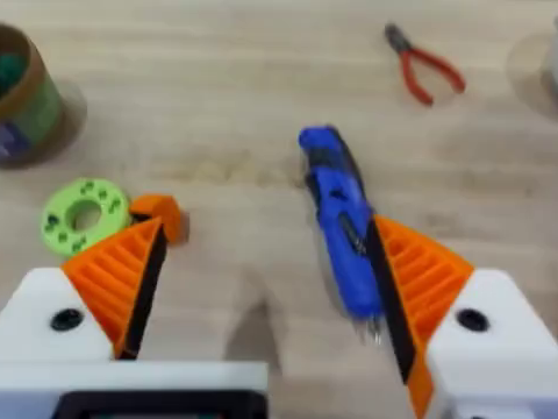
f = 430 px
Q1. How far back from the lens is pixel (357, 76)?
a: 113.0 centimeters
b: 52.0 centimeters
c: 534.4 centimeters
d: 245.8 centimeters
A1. b

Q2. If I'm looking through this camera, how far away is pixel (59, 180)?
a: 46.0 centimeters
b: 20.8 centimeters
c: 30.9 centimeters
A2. a

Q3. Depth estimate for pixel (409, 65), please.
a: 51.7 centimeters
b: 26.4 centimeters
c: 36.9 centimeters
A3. a

